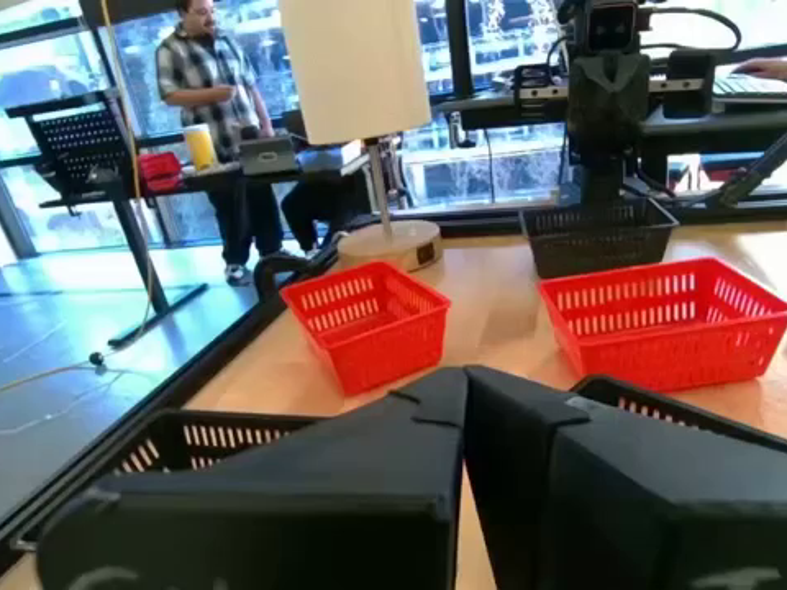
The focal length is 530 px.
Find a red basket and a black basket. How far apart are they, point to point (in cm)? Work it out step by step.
Red basket: at (666, 341), depth: about 36.3 cm
Black basket: at (591, 238), depth: about 58.9 cm
Offset across the image: about 10.0 cm
Depth offset = 58.9 - 36.3 = 22.6 cm
Distance = sqrt(offset across the image^2 + depth offset^2) = sqrt(10.0^2 + 22.6^2) = 24.7 cm
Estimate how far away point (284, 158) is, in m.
2.310
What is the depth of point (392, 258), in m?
0.705
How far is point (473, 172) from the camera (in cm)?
320.4
